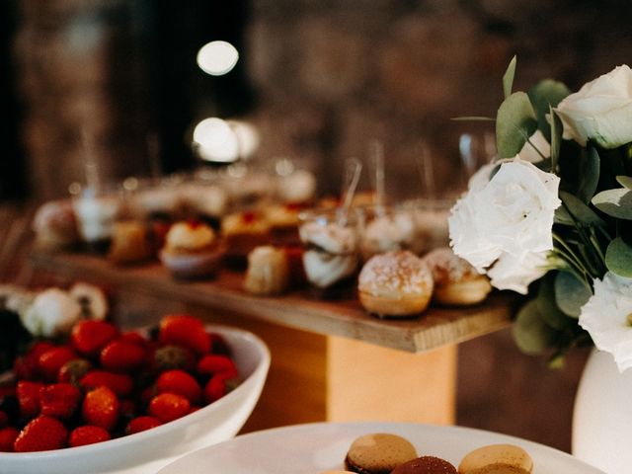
Query: Could you figure out which of the mini donut @ column 395, row 284 and the cupcake @ column 192, row 250 is farther away?
A: the cupcake
B: the mini donut
Result: A
Query: Could you figure out which of the white rose @ column 506, row 215 and the wooden serving board @ column 290, row 306 is farther away?
A: the wooden serving board
B: the white rose
Result: A
Query: Quick question, how long is the white rose @ column 506, row 215?
A: 0.078 m
B: 0.051 m
Result: A
